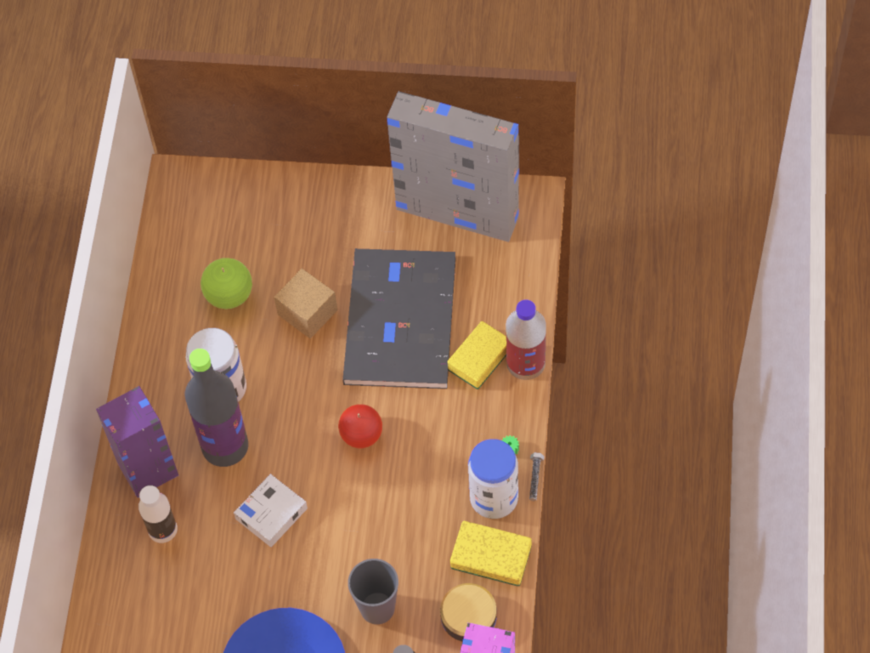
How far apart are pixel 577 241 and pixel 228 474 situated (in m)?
1.369

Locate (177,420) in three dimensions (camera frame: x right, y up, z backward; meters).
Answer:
(-0.415, -0.151, -3.404)

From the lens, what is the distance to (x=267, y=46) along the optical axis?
4773mm

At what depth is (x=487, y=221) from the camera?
350.6 cm

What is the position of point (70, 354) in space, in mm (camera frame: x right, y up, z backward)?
(-546, -43, -3173)

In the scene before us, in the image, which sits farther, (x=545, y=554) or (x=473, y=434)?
(x=545, y=554)

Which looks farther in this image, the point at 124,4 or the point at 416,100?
the point at 124,4

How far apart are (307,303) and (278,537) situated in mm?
392

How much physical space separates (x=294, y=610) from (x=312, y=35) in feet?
6.250

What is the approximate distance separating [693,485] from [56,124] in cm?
162.6

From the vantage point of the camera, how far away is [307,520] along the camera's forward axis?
331.2 centimetres

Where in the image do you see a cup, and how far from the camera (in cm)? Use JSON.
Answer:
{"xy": [374, 589], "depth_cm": 323.6}

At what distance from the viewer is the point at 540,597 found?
13.505 ft

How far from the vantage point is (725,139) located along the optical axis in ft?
15.117

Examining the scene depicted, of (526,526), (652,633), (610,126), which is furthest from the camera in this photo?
(610,126)

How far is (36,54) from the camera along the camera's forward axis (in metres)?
4.786

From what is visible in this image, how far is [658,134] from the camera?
15.159ft

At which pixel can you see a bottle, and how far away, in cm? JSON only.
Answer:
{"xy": [526, 342], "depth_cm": 330.4}

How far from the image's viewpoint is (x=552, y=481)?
166.66 inches
